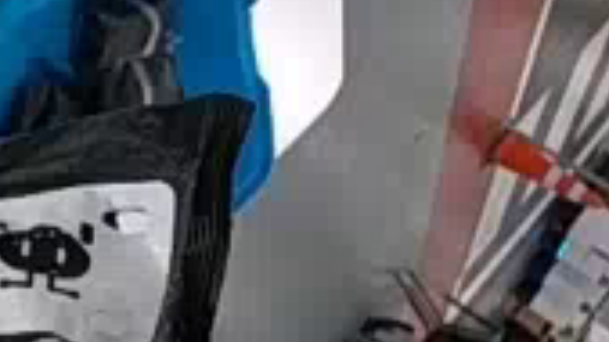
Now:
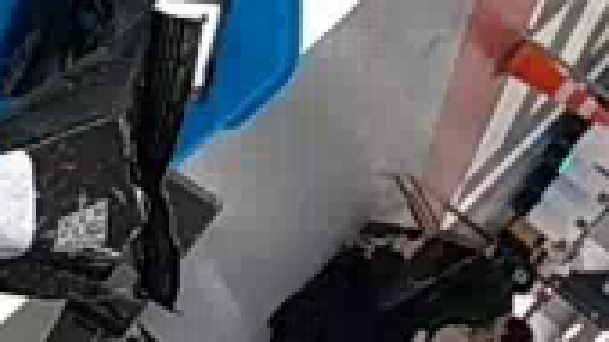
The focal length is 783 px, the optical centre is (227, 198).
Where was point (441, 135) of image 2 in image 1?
[435, 228]
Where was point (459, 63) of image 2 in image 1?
[445, 156]
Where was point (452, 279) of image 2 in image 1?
out of view
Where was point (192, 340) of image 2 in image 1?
out of view
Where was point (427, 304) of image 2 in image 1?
out of view
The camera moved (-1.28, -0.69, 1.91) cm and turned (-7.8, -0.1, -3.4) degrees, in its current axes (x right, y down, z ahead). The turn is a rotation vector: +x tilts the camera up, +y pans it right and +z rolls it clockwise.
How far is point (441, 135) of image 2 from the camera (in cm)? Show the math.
In image 1: (435, 228)
Lens distortion: small
Without the rotation = (435, 228) rotated by (7.8, 0.1, 3.4) degrees = (438, 134)
Parallax in x = 438 - 441 = -3 px, too small to triangulate
Depth by eye ≈ 511.0 cm
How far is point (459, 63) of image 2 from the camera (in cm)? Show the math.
In image 1: (445, 156)
Lens distortion: small
Without the rotation = (445, 156) rotated by (7.8, 0.1, 3.4) degrees = (455, 61)
Parallax in x = 455 - 459 = -4 px, too small to triangulate
Depth by eye ≈ 429.0 cm
